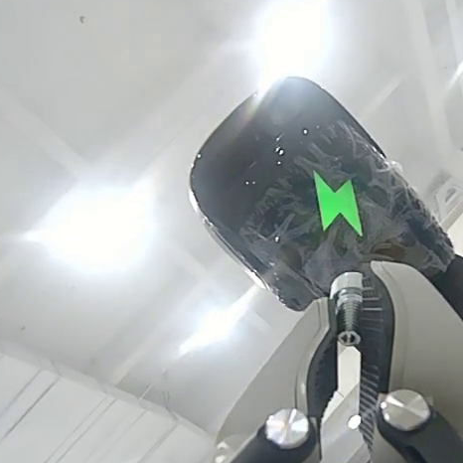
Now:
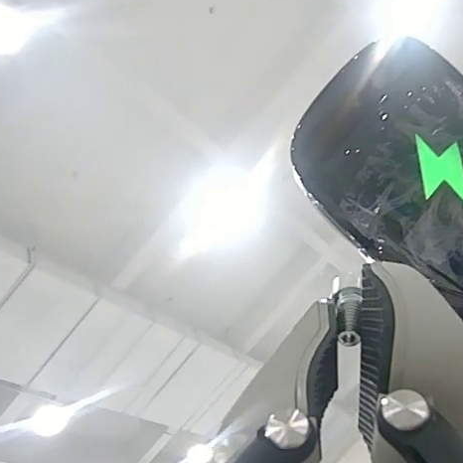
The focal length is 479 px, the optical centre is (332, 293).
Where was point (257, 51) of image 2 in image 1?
[133, 68]
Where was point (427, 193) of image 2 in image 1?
[324, 225]
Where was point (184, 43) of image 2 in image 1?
[52, 51]
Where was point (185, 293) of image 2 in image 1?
[46, 320]
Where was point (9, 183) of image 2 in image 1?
out of view
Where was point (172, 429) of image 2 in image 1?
out of view
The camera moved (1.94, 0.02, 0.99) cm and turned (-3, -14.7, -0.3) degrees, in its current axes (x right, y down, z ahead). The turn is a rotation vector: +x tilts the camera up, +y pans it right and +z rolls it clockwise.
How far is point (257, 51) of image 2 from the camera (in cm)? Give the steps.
Match in image 1: (133, 68)
Lens distortion: too large to triangulate
Depth ≈ 351.2 cm
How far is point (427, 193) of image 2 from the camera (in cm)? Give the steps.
Match in image 1: (324, 225)
Lens distortion: small
With the camera's turn undone = (324, 225) rotated by (3, 14.7, 0.3) degrees = (450, 197)
Parallax in x = 450 − 427 = 23 px
Pixels from centre = 450 − 332 = 118 px
Depth = (focal length × move right − pixels from centre × move ahead) ÷ parallax = (479 × 1.94 − 118 × 0.99) ÷ 23 = (929.26 − 116.82) ÷ 23 = 812.44 ÷ 23 = 35.3 cm
